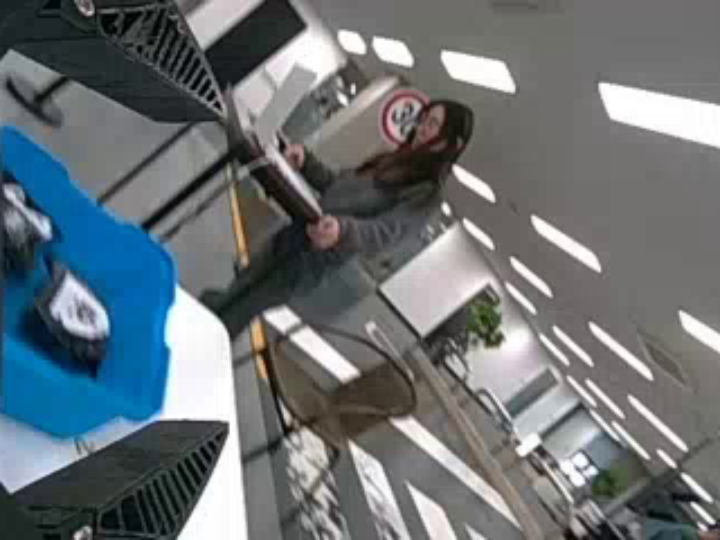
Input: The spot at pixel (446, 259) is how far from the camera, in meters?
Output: approximately 7.933 m
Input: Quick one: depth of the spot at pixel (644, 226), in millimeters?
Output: approximately 3556 mm
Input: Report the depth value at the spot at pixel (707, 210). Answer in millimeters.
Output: approximately 2812 mm
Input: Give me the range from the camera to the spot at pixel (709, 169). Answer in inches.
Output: approximately 101.9 in
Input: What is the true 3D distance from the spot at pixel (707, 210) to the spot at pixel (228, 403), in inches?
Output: approximately 126.0 in
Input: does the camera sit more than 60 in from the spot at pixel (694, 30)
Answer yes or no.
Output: yes
